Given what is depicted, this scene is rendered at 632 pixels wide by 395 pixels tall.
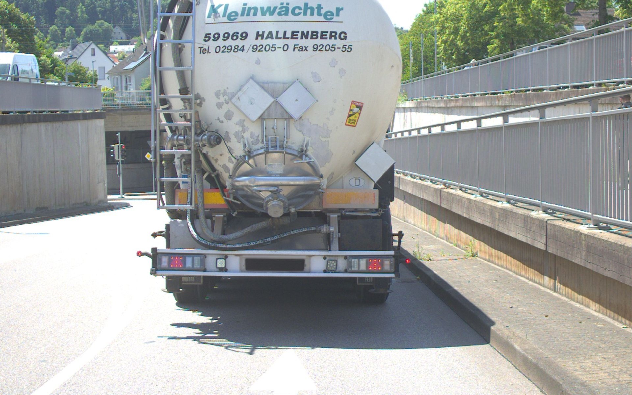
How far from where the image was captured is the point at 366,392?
794 cm

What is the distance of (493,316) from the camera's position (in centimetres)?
1099

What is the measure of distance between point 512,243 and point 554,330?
5864 millimetres

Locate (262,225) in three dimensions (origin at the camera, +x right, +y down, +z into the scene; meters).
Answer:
(-0.51, 0.31, 11.15)

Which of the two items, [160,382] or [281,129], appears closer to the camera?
[160,382]

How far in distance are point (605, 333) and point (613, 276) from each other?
0.62m

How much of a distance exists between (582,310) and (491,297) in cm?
163

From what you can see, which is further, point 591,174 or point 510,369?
point 591,174

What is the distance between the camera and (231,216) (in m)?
11.1

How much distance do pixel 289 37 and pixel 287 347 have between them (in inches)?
111

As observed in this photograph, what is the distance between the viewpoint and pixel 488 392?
7943 millimetres

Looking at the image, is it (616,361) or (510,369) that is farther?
(510,369)

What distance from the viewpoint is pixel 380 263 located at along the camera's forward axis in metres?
10.1

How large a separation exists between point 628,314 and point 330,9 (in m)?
3.86

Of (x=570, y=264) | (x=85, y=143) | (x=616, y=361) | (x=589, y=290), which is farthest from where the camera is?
(x=85, y=143)

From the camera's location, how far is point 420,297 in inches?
553

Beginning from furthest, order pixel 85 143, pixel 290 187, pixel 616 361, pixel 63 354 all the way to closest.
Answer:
1. pixel 85 143
2. pixel 290 187
3. pixel 63 354
4. pixel 616 361

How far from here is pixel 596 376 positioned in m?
7.66

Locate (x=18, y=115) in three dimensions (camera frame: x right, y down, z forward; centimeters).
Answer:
(-973, -256, 3713)

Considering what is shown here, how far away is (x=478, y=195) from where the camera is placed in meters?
19.4

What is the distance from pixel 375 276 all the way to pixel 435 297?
369cm

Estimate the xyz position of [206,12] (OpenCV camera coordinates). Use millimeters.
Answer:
(-1016, -1693, 10624)

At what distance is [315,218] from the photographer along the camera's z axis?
13.3 meters
